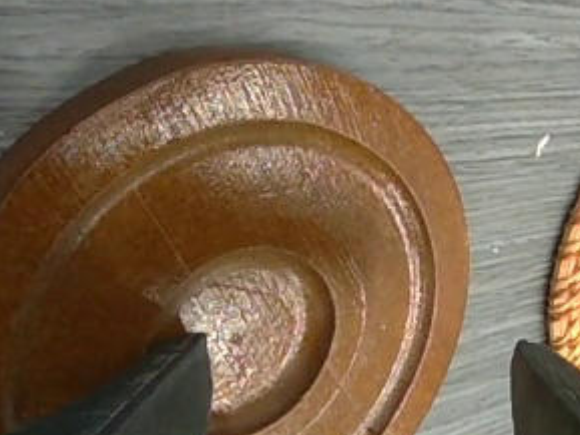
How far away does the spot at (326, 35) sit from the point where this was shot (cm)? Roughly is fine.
Roughly 15 centimetres from the viewpoint.
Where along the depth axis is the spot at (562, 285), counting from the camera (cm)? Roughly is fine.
Around 20 centimetres.
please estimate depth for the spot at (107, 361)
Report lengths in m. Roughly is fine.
It's about 0.14 metres away.
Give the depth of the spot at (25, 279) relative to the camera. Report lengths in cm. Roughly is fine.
About 13 centimetres.
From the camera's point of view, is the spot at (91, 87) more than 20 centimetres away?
No
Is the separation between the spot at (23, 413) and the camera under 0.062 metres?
No
